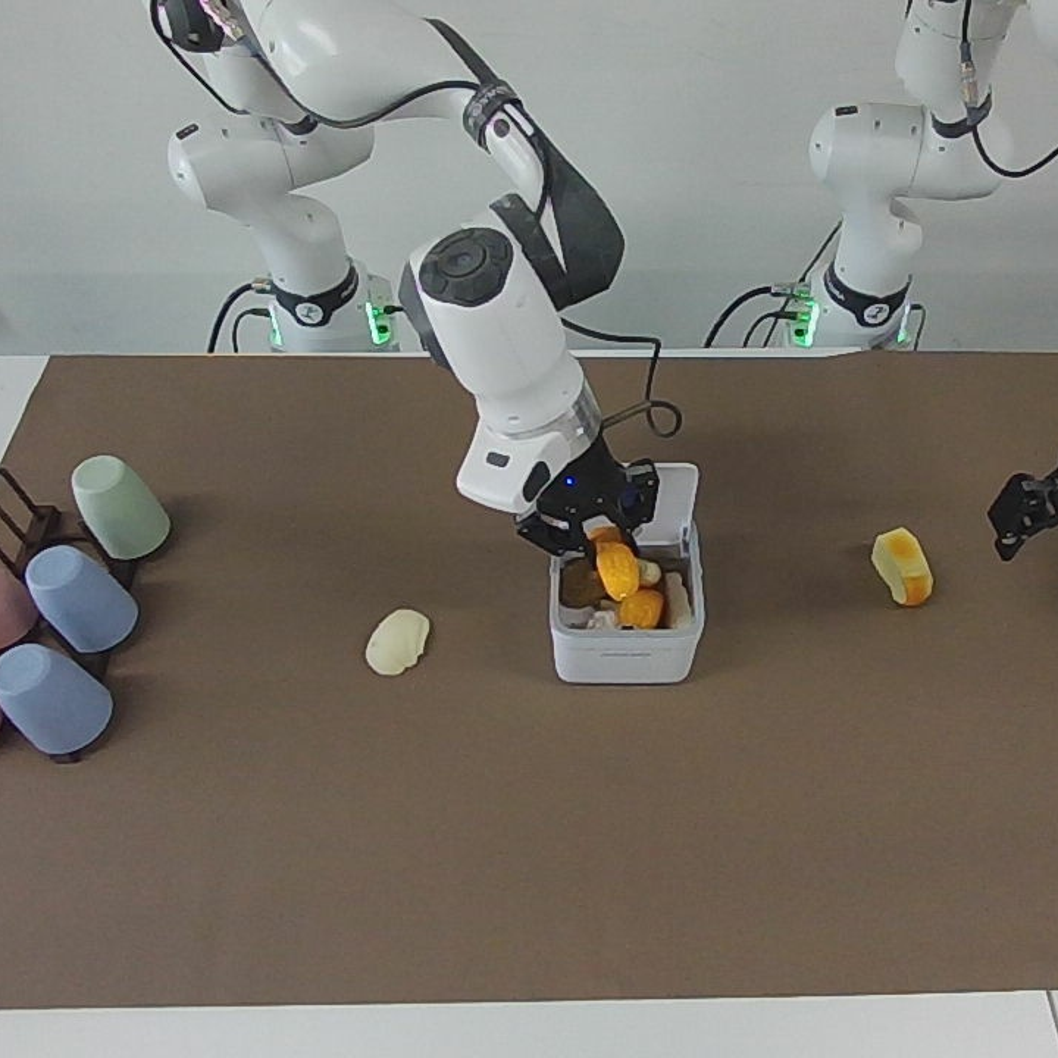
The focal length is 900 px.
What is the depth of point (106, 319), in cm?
194.5
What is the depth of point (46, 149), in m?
1.629
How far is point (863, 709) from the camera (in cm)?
94.1
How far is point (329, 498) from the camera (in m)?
1.090
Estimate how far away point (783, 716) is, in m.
0.939
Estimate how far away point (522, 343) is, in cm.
62.7
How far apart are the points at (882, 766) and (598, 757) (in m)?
0.285
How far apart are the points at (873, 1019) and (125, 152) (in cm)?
178.4
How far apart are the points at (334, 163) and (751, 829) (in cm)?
93.0
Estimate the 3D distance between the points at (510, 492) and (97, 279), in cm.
161.2
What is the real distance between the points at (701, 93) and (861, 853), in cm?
132.5
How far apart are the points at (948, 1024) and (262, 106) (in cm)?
114.7
